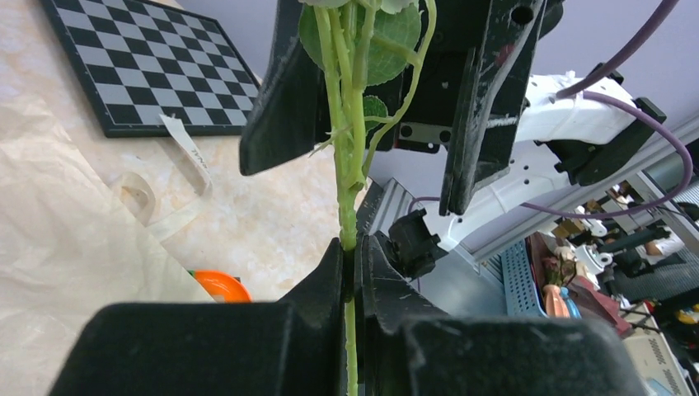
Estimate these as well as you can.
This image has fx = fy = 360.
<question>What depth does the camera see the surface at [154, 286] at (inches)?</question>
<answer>Its depth is about 13.9 inches.</answer>
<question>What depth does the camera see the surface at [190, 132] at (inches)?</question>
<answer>Its depth is about 20.7 inches.</answer>
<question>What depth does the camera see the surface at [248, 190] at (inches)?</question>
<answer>Its depth is about 22.0 inches.</answer>
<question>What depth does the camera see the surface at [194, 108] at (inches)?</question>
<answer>Its depth is about 22.0 inches.</answer>
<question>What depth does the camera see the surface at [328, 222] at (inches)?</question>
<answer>Its depth is about 25.1 inches.</answer>
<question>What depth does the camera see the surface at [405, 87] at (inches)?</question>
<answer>Its depth is about 7.1 inches.</answer>
